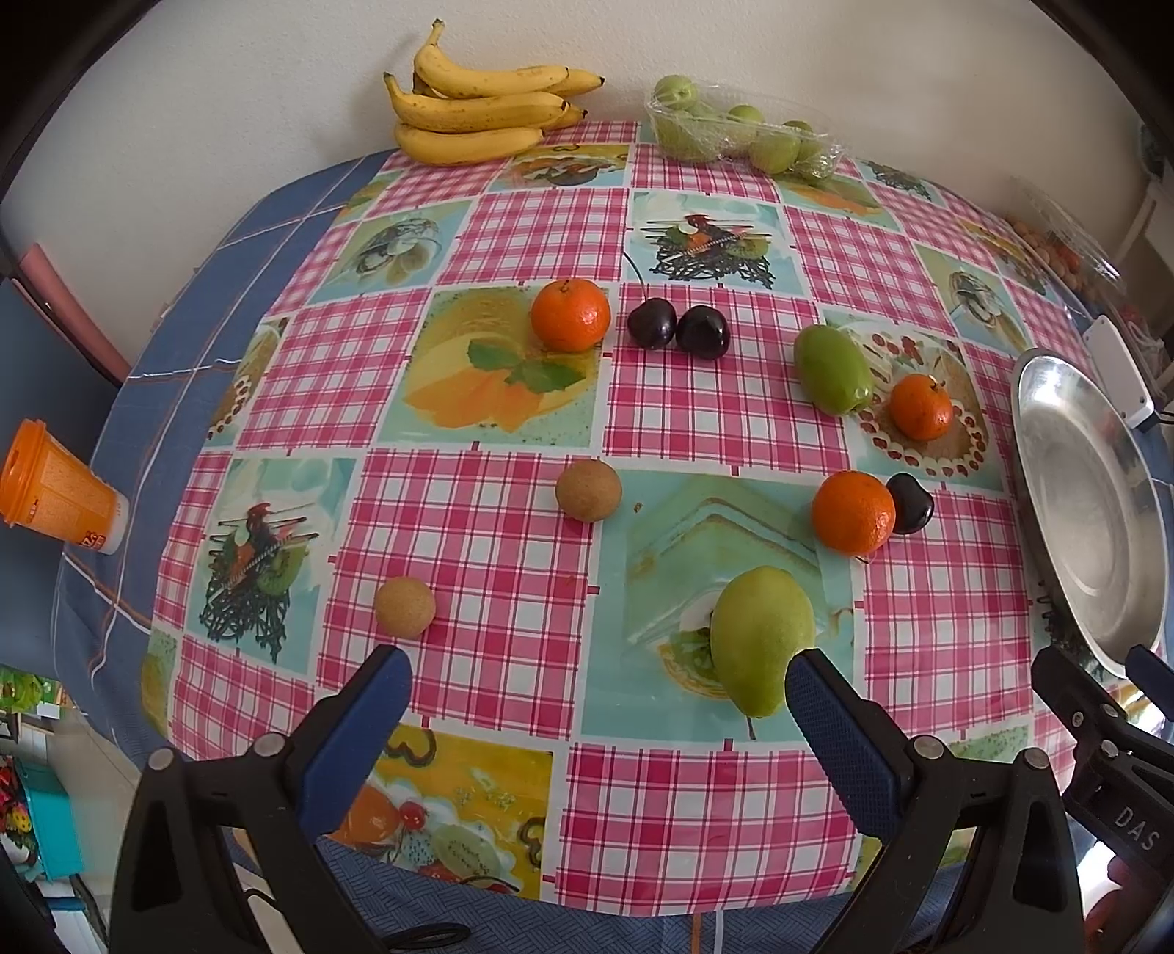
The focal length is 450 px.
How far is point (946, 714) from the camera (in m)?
0.15
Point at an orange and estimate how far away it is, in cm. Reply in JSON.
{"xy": [853, 511], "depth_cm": 15.7}
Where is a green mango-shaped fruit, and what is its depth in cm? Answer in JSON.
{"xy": [829, 362], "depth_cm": 18.3}
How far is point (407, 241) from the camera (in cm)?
28.6
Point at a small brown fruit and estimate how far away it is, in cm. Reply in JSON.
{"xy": [588, 492], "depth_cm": 17.8}
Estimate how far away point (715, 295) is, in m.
0.24
